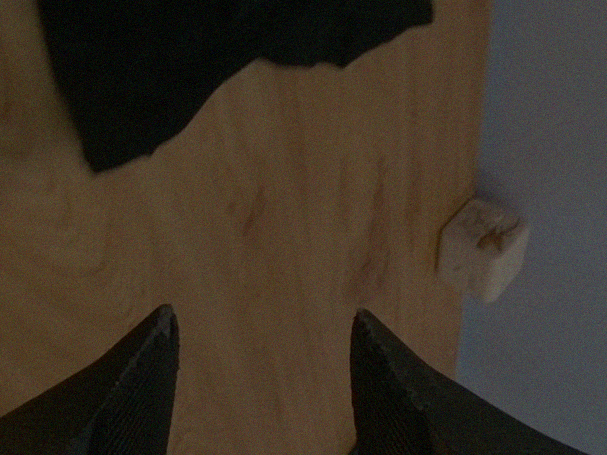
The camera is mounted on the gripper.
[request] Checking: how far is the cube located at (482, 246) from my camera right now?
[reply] 22.2 inches
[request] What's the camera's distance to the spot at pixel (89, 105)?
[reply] 8.8 inches
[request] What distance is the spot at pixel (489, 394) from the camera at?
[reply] 32.8 inches
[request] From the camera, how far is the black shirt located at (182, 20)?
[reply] 9.1 inches
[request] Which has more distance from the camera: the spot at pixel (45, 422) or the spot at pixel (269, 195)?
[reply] the spot at pixel (269, 195)
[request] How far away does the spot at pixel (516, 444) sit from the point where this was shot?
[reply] 3.2 inches
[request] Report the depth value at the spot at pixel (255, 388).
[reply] 17.6 inches
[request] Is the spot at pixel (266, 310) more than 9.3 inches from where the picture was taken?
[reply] yes
